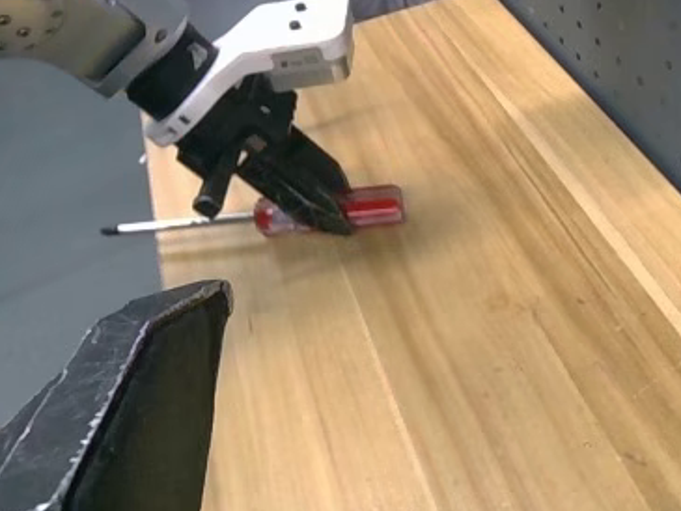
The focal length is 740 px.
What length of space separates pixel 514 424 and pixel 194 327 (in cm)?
25.7

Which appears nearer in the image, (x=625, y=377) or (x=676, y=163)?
(x=625, y=377)

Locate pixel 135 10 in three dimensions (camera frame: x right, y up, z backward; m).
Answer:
(-0.091, 0.111, -0.336)

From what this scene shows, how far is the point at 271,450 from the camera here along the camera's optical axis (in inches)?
13.18

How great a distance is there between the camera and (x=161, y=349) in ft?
0.265

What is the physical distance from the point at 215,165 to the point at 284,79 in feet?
0.184

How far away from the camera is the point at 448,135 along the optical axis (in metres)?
0.469

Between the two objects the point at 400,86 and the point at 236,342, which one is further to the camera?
the point at 400,86

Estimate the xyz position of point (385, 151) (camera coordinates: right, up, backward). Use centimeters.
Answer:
(2.9, 6.6, -46.7)

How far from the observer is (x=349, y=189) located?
0.419m

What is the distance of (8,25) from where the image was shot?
0.305 metres

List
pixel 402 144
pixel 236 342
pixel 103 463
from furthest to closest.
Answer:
pixel 402 144
pixel 236 342
pixel 103 463

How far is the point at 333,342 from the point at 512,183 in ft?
0.481

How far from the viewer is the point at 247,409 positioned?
35.2cm

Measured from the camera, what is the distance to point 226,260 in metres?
0.425

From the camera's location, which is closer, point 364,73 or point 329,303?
point 329,303

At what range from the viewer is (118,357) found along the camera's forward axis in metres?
0.076

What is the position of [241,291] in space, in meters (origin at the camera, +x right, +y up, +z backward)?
(-0.052, -0.019, -0.406)

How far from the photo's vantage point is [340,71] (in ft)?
1.145

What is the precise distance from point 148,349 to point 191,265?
35.4 centimetres

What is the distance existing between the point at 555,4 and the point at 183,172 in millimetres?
272

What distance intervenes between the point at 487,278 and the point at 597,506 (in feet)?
0.425

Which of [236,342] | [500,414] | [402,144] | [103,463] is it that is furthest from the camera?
[402,144]
